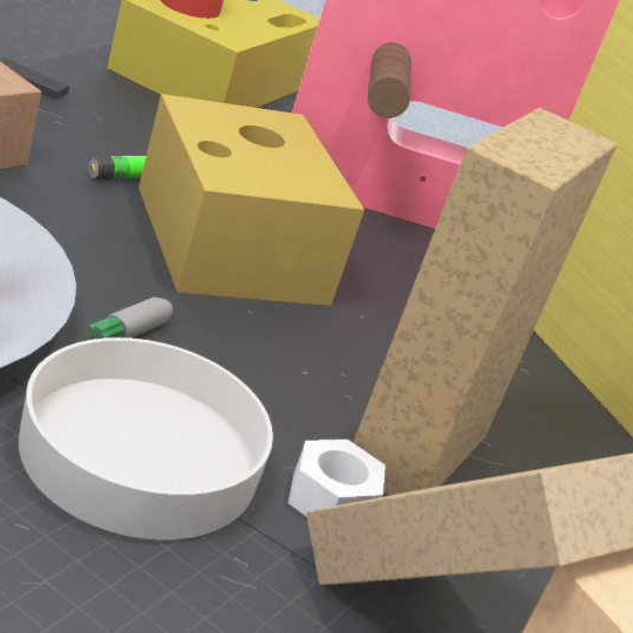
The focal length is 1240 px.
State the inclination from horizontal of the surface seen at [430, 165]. 90 deg
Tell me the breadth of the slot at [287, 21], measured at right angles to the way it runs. 1.9 cm
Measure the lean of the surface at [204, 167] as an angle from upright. 90 deg
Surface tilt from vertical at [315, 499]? 0 deg
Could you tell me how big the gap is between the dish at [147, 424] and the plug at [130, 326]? 2.4 cm
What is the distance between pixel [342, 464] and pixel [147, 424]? 9.3 cm
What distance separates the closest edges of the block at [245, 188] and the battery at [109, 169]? 0.6 cm
